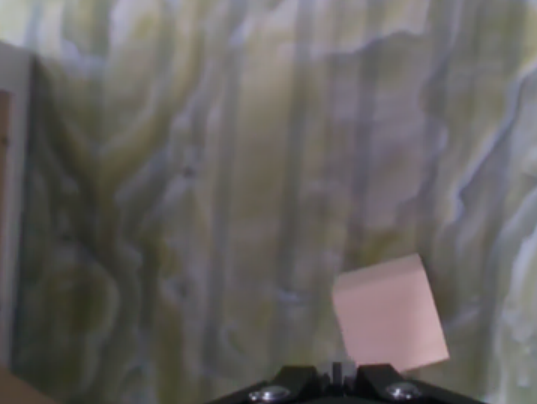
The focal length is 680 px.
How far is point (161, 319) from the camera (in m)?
0.41
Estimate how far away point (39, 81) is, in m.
0.40
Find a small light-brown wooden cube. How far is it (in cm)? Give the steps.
Pixel: (384, 305)
Opposite edges: (342, 331), (434, 305)
Size in the image = √((434 - 342)² + (331 - 305)²) = 96 px
Actual size ≈ 4.9 cm
Depth = focal length · actual size / size in the image = 680 · 4.9 / 96 = 34.7 cm
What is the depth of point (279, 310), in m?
0.40
